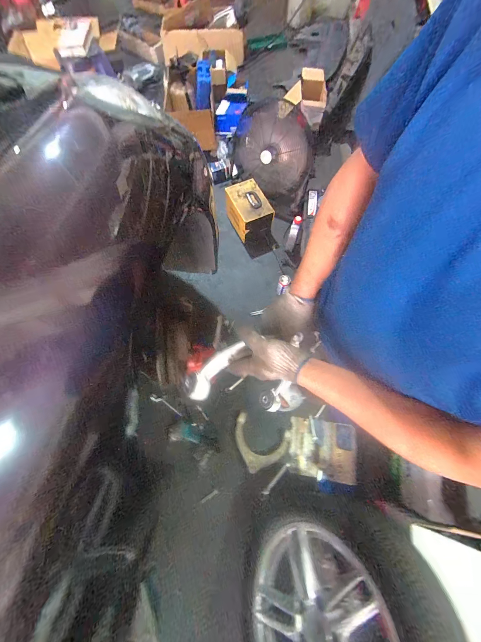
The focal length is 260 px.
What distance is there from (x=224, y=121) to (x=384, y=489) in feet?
8.698

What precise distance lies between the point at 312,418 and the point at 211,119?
2249mm

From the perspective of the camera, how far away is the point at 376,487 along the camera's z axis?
123.2 cm

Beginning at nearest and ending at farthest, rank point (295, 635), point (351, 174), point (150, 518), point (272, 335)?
1. point (351, 174)
2. point (272, 335)
3. point (295, 635)
4. point (150, 518)

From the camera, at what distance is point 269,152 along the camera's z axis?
159.9cm

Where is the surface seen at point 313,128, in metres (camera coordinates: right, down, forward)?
(0.557, -1.476, 1.961)

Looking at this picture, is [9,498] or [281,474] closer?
[9,498]

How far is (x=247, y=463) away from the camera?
1.253 m

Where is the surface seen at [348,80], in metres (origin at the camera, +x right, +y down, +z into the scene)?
(0.781, -1.745, 1.852)

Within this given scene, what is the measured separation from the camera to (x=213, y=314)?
1.206 metres

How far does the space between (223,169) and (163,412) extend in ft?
5.794

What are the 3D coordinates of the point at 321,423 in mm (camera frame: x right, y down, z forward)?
(447, 563, 1408)

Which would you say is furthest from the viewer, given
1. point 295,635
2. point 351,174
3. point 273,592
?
point 273,592

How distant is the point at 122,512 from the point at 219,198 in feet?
6.362

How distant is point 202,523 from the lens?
1.139 metres

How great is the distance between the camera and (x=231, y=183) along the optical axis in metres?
1.994

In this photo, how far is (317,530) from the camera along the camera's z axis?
935 mm

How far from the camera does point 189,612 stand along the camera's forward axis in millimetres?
907

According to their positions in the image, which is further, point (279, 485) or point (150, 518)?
point (279, 485)

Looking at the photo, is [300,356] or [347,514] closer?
[300,356]

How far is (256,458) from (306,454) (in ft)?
0.871

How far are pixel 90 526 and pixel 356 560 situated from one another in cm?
99.2

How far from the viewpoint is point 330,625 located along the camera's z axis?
75.6 centimetres
